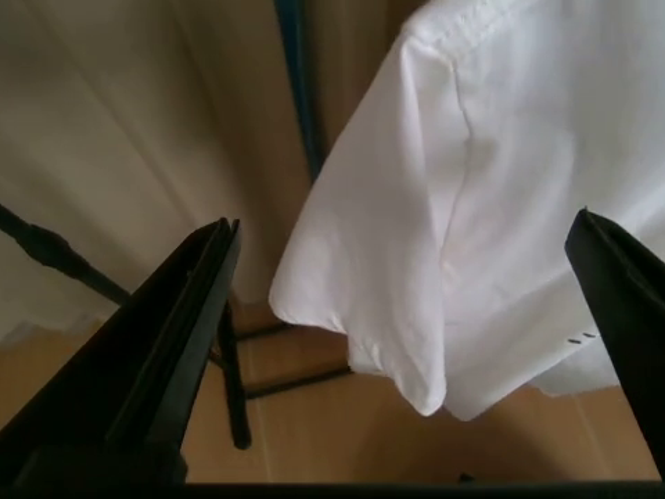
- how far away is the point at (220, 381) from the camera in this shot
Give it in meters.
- about 1.281 m
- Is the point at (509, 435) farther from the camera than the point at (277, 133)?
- yes
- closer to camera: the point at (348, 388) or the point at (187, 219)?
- the point at (187, 219)
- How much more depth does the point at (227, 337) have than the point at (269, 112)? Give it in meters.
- about 0.584 m
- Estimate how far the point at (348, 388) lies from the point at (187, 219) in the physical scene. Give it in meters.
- about 0.648 m
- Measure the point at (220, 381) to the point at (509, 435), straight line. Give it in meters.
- about 0.794 m
